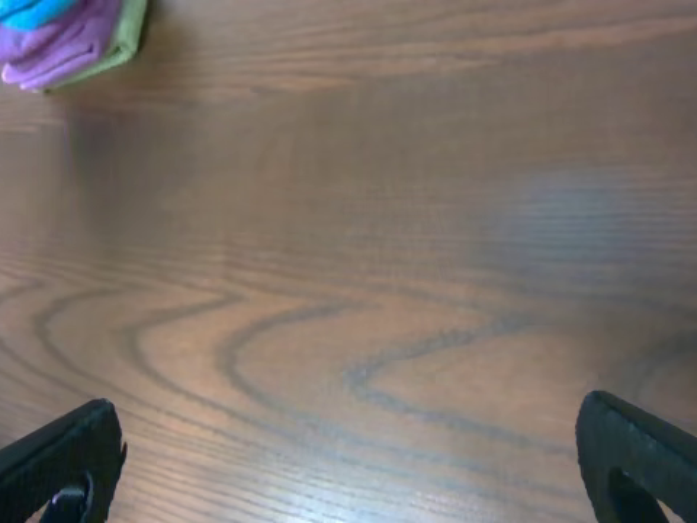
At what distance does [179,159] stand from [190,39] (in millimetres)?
149

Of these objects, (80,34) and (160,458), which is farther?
(80,34)

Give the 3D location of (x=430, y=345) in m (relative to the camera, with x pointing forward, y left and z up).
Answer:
(0.269, -0.046, -0.047)

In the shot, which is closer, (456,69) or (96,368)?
(456,69)

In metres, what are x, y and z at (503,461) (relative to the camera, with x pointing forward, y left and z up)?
(0.234, -0.076, -0.099)

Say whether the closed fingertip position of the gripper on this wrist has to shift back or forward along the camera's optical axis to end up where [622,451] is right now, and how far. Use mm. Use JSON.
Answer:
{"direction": "back", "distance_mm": 19}

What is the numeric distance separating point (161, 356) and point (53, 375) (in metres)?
0.113

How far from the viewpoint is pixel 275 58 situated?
1.356 ft

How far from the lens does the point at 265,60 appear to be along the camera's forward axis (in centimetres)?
41.8

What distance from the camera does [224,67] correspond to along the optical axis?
43.7cm

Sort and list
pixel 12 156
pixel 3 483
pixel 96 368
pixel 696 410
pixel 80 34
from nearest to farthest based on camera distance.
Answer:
pixel 3 483 → pixel 696 410 → pixel 96 368 → pixel 80 34 → pixel 12 156

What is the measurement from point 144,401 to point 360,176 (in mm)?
221

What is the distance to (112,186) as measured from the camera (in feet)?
1.431

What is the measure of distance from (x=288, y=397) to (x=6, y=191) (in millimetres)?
433

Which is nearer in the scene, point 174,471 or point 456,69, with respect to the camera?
point 174,471

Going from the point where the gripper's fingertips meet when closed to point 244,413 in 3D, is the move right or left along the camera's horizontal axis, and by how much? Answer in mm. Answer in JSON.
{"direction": "left", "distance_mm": 64}

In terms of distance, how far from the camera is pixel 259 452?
285 millimetres

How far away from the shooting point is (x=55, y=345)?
38.7 centimetres

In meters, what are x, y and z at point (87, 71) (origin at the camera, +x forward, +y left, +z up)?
(0.525, 0.297, 0.216)

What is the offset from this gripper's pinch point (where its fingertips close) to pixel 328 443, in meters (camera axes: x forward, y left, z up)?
(0.175, 0.009, -0.070)

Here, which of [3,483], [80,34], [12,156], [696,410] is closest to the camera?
[3,483]

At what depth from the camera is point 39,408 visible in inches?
14.47

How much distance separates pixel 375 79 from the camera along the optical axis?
36.0cm

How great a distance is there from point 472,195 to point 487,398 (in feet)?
0.399

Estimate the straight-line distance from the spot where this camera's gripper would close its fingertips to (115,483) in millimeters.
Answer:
47

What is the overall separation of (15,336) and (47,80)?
0.985ft

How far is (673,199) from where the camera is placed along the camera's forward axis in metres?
0.249
